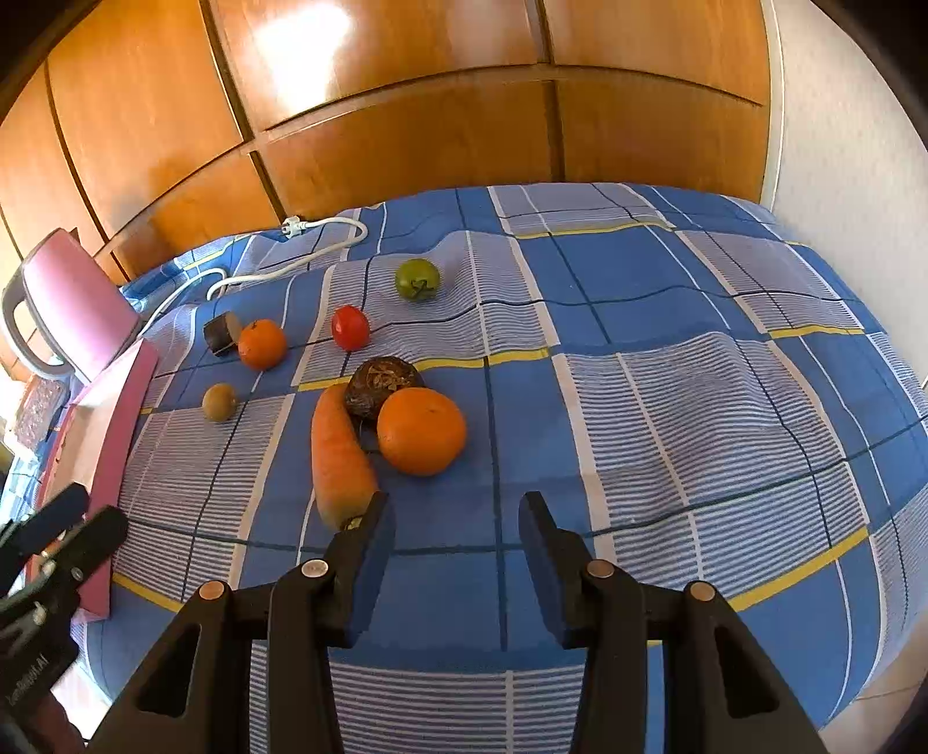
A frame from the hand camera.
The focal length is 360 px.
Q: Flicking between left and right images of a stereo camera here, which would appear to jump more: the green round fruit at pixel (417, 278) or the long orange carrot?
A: The long orange carrot.
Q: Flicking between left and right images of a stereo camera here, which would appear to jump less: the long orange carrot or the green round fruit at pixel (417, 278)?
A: The green round fruit.
